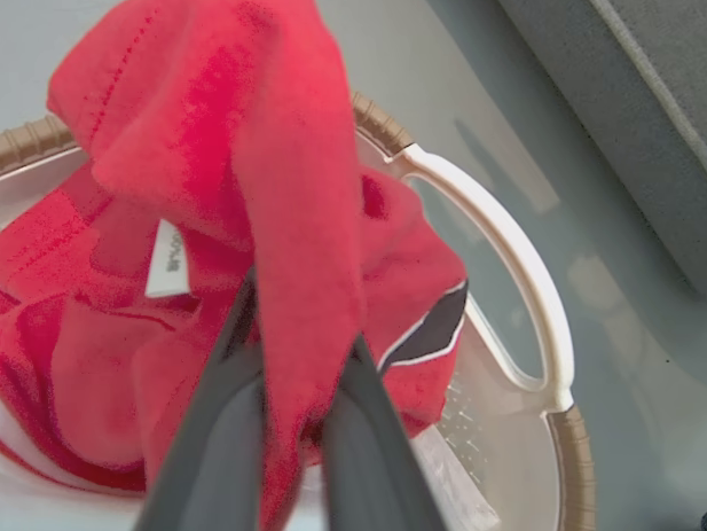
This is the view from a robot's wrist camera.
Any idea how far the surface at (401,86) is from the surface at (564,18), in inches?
Around 4.4in, point to point.
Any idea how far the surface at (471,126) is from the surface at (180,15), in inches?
Around 14.6in, point to point.
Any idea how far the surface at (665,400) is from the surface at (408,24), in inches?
Around 13.8in, point to point.
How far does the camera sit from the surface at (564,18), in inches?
14.8in.
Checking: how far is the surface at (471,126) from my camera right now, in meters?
Around 0.437m.
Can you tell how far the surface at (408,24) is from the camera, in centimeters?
About 43.0cm from the camera.
